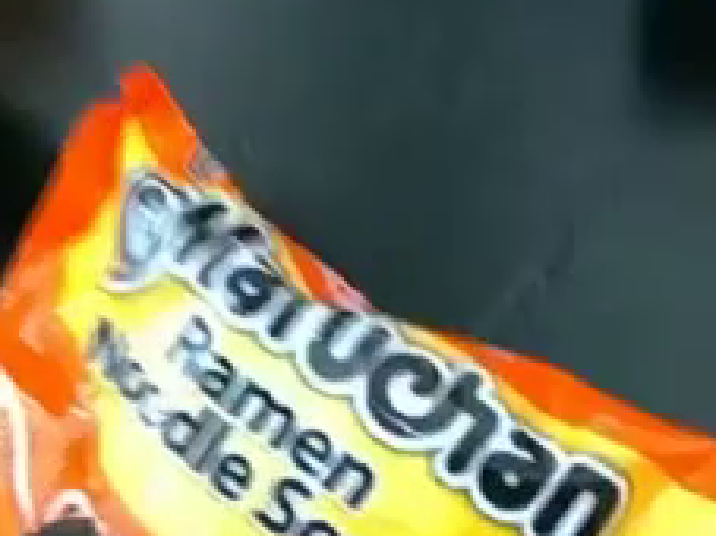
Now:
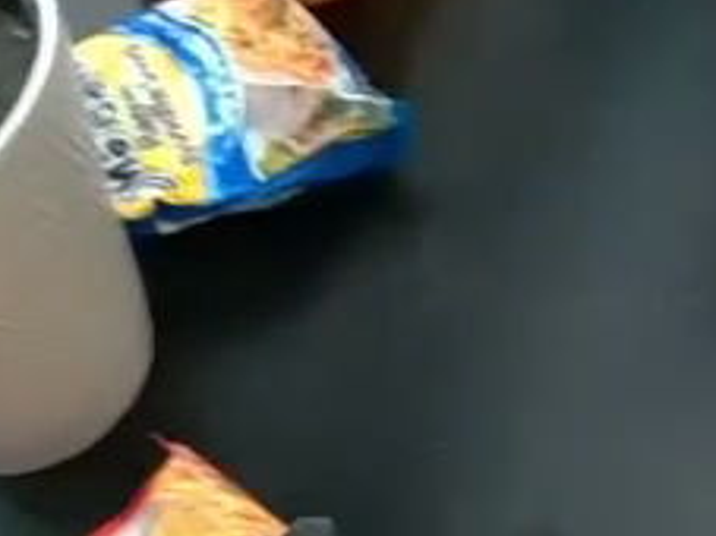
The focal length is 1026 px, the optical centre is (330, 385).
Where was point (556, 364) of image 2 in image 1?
hidden
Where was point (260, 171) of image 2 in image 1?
out of view
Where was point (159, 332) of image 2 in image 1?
out of view
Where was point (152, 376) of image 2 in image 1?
out of view
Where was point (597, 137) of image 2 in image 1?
out of view
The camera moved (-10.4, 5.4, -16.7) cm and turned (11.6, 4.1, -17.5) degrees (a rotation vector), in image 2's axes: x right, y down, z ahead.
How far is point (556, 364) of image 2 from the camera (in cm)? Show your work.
In image 1: hidden, so can't triangulate
Depth by eye ~ 34.3 cm
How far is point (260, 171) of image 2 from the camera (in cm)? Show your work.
In image 1: out of view, so can't triangulate
Depth by eye ~ 37.0 cm
